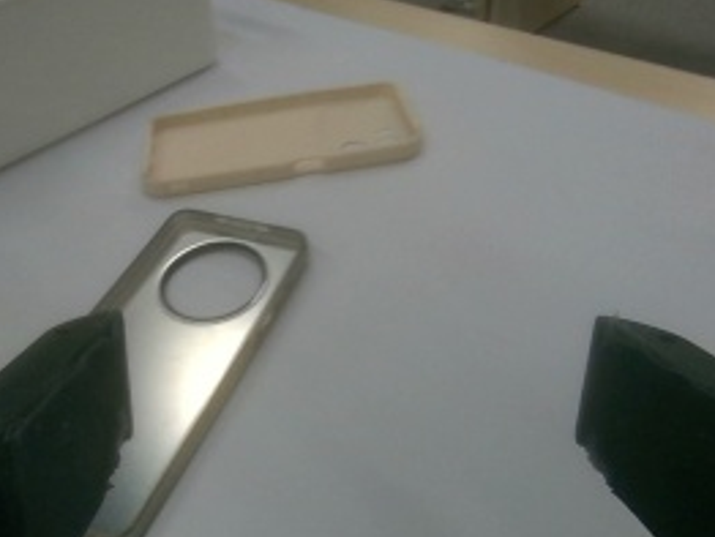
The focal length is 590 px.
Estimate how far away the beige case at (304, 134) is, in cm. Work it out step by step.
Actual span ≈ 16.7 cm
Endpoints: (149, 157), (416, 118)
Span in pixels = √((416 - 149)² + (157 - 118)²) = 270 px
Depth = focal length · actual span / span in pixels = 590 · 16.7 / 270 = 36.5 cm
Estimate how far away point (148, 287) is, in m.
0.29
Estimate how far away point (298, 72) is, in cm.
43.3
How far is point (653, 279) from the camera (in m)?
0.25
